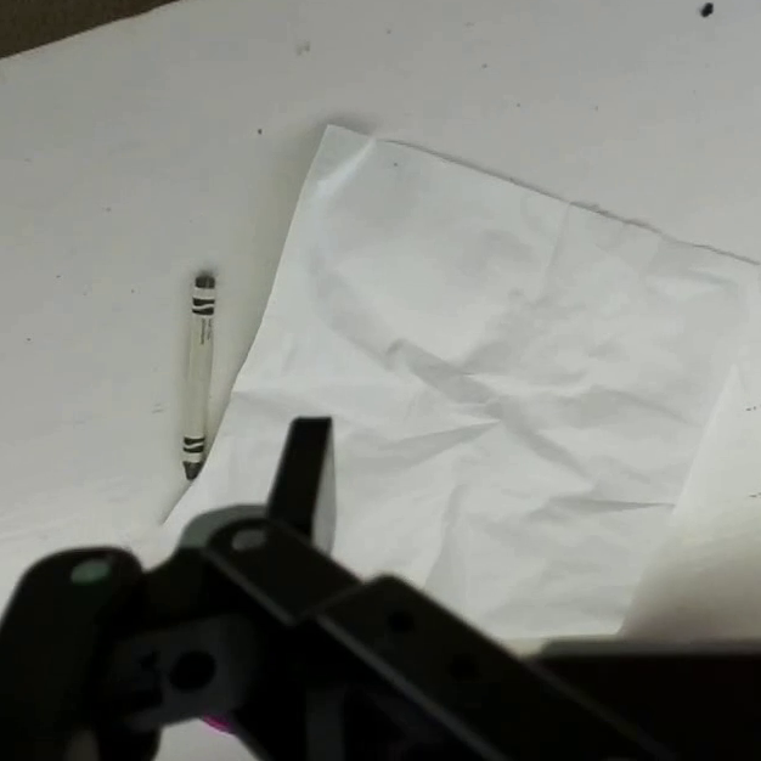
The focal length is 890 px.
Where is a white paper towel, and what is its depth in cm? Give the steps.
Location: (503, 331)
Edge pixels: (259, 329), (685, 473)
Apparent size = √((685 − 259)² + (473 − 329)²) = 450 px
True size ≈ 19.1 cm
Distance = focal length × true size / apparent size = 890 × 19.1 / 450 = 37.8 cm
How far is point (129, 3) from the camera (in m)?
1.157
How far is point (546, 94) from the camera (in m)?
0.358
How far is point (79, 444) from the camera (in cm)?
39.1
